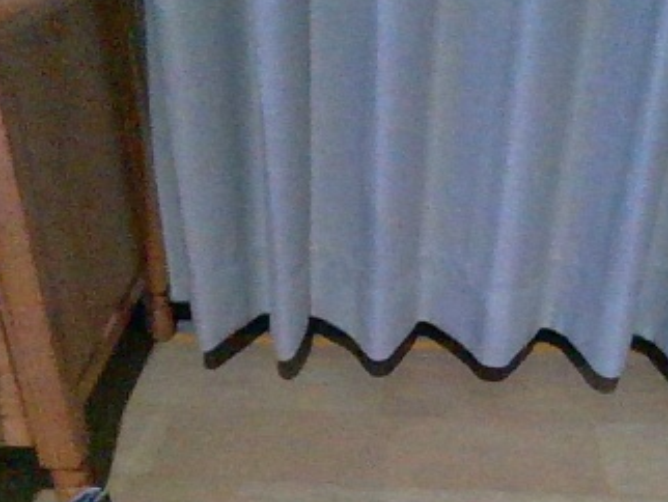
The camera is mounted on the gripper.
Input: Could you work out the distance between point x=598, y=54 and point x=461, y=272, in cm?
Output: roughly 29.3 cm
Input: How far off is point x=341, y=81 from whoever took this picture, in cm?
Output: roughly 92.1 cm
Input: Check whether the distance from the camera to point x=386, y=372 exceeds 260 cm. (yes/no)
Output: no
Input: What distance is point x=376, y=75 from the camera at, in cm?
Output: roughly 88.8 cm
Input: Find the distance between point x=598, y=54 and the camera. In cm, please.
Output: roughly 87.4 cm
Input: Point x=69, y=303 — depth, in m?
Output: roughly 0.742 m
